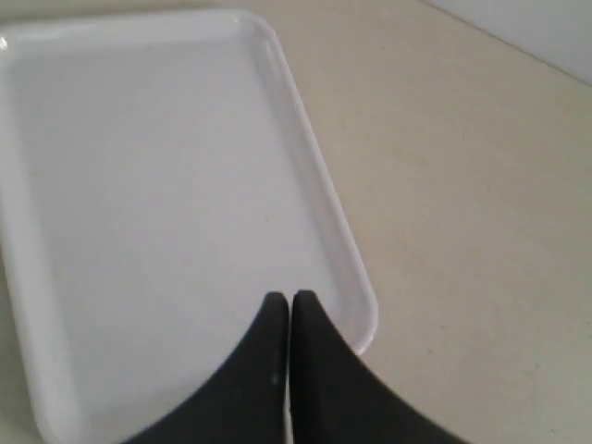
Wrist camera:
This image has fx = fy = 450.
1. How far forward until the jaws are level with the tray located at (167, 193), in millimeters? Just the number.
168
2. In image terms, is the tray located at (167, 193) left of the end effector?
yes
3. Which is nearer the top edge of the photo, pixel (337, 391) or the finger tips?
the finger tips
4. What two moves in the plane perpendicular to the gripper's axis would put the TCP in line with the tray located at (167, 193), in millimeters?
76 to the left, then 22 down
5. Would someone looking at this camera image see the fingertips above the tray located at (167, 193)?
no
